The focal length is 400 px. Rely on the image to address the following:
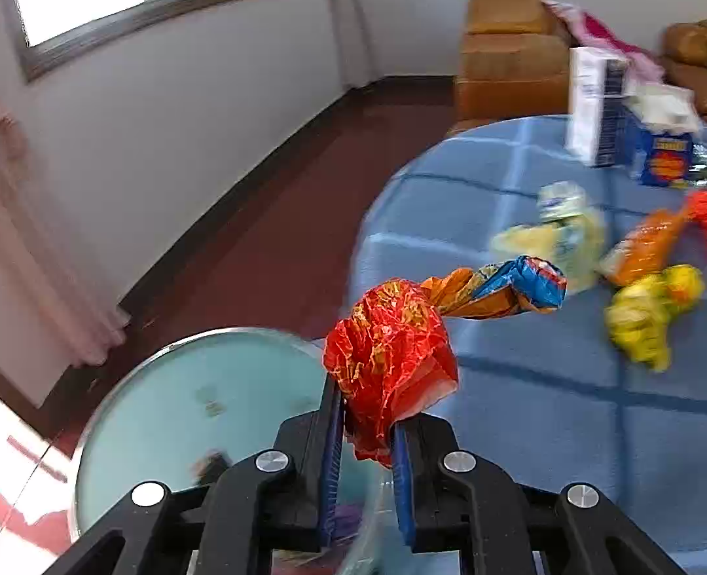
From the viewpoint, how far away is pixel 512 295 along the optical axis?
0.164 m

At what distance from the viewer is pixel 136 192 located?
116.0 cm

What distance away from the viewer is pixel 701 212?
268mm

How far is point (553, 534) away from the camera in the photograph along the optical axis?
6.0 centimetres

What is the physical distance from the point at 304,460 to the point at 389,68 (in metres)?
2.788

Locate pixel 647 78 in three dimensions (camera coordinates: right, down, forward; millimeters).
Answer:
(1266, -906, 1229)

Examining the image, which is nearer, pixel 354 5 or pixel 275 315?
pixel 275 315

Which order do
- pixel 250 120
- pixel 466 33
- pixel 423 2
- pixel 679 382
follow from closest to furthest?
pixel 679 382 < pixel 466 33 < pixel 250 120 < pixel 423 2

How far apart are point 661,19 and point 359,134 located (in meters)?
2.098

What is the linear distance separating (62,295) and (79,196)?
31.5cm

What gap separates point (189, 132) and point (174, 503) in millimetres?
1513

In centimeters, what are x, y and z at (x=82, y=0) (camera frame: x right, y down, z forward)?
(-84.6, -88.1, 78.9)

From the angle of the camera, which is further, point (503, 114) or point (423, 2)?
point (423, 2)

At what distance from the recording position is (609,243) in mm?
291

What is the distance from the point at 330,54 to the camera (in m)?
2.133

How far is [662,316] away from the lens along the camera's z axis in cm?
19.4

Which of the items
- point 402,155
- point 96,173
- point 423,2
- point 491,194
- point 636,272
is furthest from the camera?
point 423,2

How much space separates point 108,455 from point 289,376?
0.158m

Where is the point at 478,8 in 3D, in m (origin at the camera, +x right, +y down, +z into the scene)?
(0.438, -0.992, 1.133)

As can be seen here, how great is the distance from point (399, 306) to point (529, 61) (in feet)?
3.902

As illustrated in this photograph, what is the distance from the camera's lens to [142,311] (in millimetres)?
1244

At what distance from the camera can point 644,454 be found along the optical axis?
0.158 meters

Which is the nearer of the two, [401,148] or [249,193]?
[249,193]
